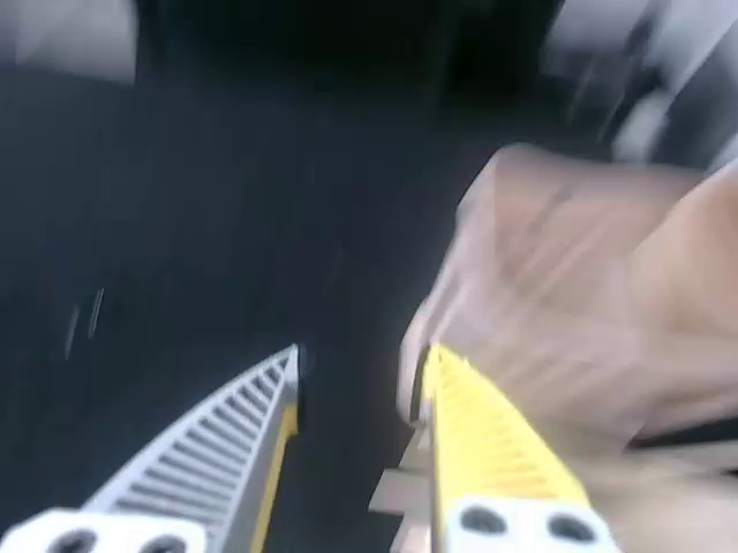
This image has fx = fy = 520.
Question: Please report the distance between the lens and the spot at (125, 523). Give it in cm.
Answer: 7.1 centimetres

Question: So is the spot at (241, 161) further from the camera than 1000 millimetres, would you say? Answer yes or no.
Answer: no

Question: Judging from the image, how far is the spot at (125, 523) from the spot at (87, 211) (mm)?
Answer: 380 millimetres

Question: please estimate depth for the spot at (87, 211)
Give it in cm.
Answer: 40.0 centimetres

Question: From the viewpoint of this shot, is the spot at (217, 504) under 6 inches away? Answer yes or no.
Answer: yes

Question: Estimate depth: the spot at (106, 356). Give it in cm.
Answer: 33.5 centimetres

